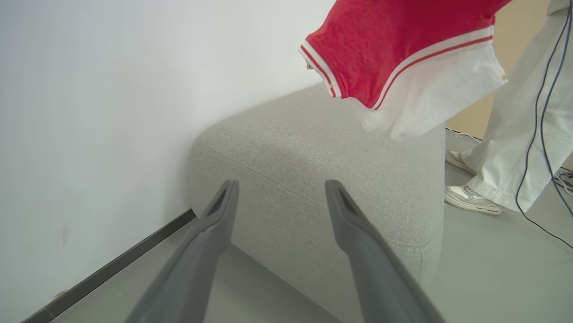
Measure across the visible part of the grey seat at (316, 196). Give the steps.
Actual size ≈ 50.4 cm
Edge pixels: (191, 152), (441, 241)
Size in the image = √((441 − 191)² + (241 − 152)²) = 265 px
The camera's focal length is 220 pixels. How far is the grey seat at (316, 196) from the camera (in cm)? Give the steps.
Depth = focal length × actual size ÷ size in the image = 220 × 50.4 ÷ 265 = 41.8 cm
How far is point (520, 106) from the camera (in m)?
0.68
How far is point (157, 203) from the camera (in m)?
0.56
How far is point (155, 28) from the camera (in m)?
0.38
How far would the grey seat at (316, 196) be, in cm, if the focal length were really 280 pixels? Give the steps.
Depth = focal length × actual size ÷ size in the image = 280 × 50.4 ÷ 265 = 53.3 cm
